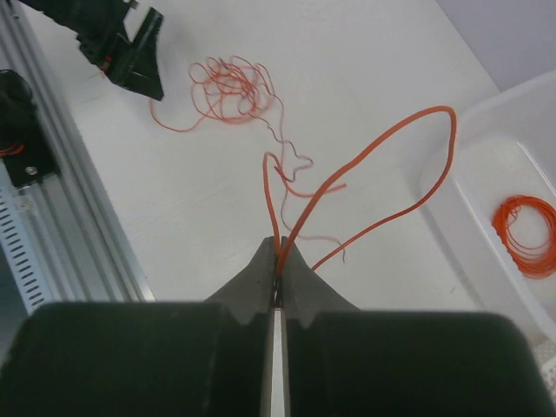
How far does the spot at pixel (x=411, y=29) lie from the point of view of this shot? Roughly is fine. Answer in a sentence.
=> The depth of the spot at pixel (x=411, y=29) is 26 in.
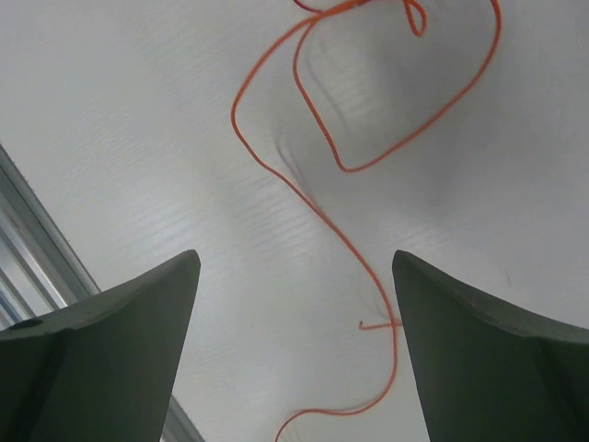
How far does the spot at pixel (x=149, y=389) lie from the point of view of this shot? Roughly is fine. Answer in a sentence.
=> The depth of the spot at pixel (x=149, y=389) is 4 in.
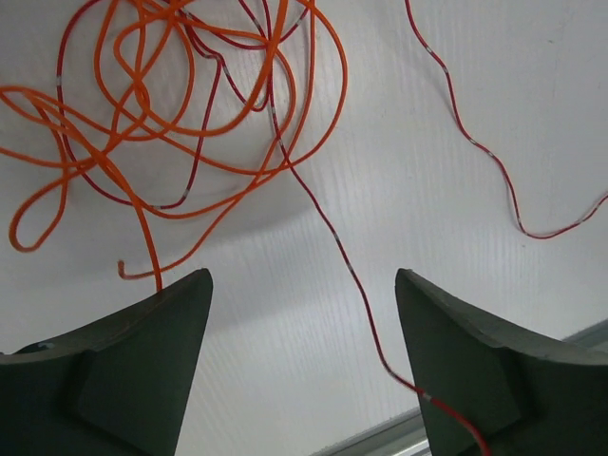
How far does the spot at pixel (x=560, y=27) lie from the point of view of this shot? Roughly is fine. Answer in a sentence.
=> The depth of the spot at pixel (x=560, y=27) is 7 in.
